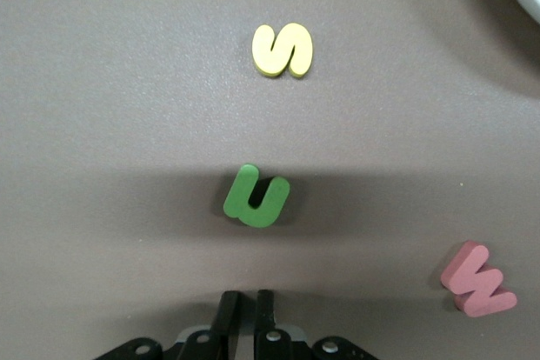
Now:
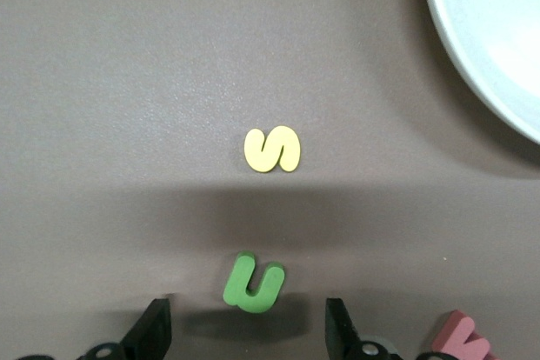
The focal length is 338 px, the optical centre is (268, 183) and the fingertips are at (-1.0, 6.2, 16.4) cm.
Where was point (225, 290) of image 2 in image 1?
[226, 201]
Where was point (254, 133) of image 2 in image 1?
[263, 30]
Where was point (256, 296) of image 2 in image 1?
[258, 209]
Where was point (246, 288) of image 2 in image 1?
[248, 200]
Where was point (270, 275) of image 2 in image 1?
[274, 187]
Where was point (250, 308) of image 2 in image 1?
[251, 221]
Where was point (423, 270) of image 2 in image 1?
[437, 196]
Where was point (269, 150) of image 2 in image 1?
[278, 50]
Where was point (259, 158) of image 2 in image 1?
[268, 59]
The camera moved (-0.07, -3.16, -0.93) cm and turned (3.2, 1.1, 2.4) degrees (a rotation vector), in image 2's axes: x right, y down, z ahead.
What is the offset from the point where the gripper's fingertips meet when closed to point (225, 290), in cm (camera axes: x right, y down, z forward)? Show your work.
In image 1: (226, 201)
Lens distortion: small
With the camera's turn undone = (226, 201) rotated by (-3.2, -1.1, -2.4) degrees = (220, 222)
Shift in y = 222 - 290 = -68 px
Pixels from centre = 222 - 183 = 39 px
Depth = (focal length × move down - pixels from centre × move ahead) / shift = (338 × (-3.16) - 39 × (-0.93)) / (-68) = (-1068.08 - (-36.27)) / (-68) = -1031.81 / (-68) = 15.2 cm
Right of the camera = (x - centre x) × depth / focal length = (225 - 268) × 15.2 / 338 = -1.9 cm
Down from the camera = (y - centre y) × depth / focal length = (290 - 183) × 15.2 / 338 = 4.8 cm
Offset = (right, down, depth) - fingertips = (-1.9, 4.8, 15.2) - (-1.0, 6.2, 16.4) = (-0.9, -1.4, -1.2) cm
Between the fingers? maybe
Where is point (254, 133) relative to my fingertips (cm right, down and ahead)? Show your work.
In image 1: (263, 30)
Lens distortion: small
With the camera's turn undone = (263, 30) rotated by (-3.2, -1.1, -2.4) degrees = (251, 53)
Shift in y = 53 - 133 = -80 px
Pixels from centre = 53 - 183 = -130 px
Depth = (focal length × move down - pixels from centre × move ahead) / shift = (338 × (-3.16) - (-130) × (-0.93)) / (-80) = (-1068.08 - 120.9) / (-80) = -1188.98 / (-80) = 14.9 cm
Right of the camera = (x - centre x) × depth / focal length = (254 - 268) × 14.9 / 338 = -0.6 cm
Down from the camera = (y - centre y) × depth / focal length = (133 - 183) × 14.9 / 338 = -2.2 cm
Offset = (right, down, depth) - fingertips = (-0.6, -2.2, 14.9) - (-1.0, 6.2, 16.4) = (0.4, -8.4, -1.5) cm
Between the fingers? no
